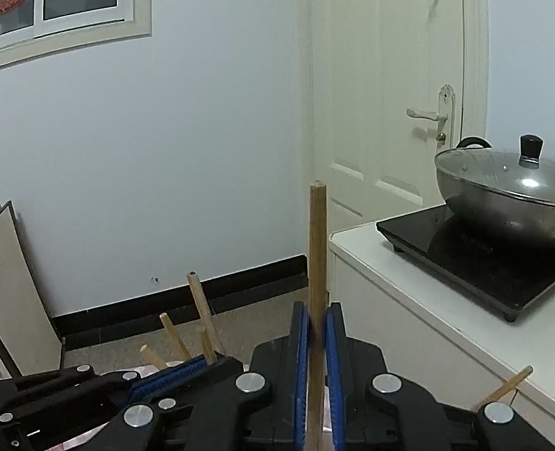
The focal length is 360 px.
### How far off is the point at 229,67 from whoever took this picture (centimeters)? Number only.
141.0

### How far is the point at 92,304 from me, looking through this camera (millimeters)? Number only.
1526

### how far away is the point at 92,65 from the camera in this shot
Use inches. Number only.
47.4

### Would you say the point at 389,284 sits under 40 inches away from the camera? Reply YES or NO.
YES.

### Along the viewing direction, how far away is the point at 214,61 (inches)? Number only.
54.3

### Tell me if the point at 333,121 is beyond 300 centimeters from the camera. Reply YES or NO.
NO.

